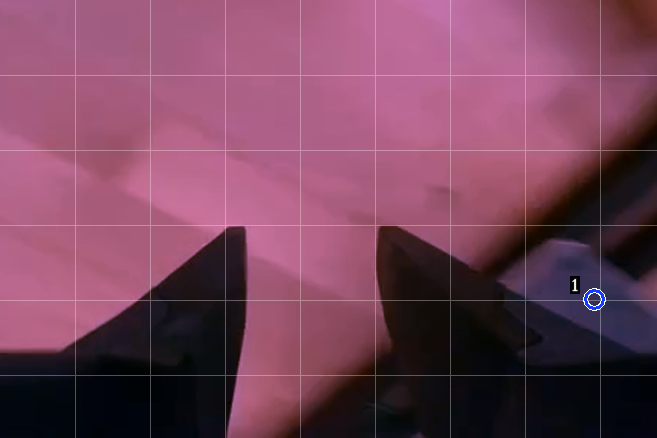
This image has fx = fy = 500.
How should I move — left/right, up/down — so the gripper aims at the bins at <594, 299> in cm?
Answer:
right: 16.0, down: 10.5
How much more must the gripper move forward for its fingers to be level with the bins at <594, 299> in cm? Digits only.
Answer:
12.8
